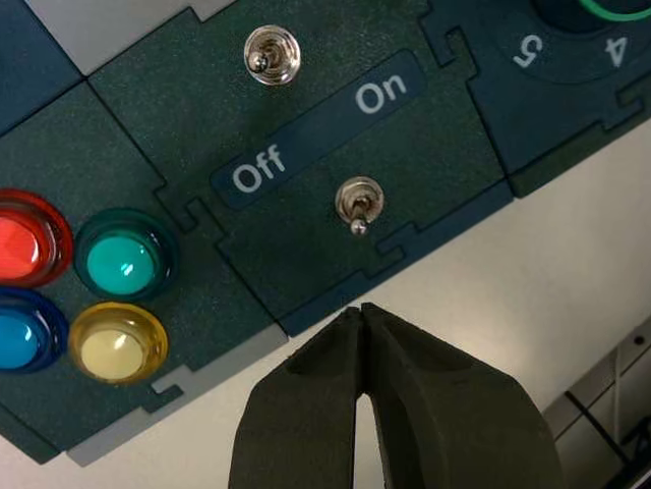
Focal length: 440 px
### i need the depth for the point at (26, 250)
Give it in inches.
5.4 inches

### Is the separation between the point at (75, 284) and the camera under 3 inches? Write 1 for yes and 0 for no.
0

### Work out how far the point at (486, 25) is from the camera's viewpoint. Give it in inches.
5.5 inches

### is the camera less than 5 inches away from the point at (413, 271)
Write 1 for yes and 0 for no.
0

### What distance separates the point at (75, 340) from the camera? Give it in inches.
6.0 inches

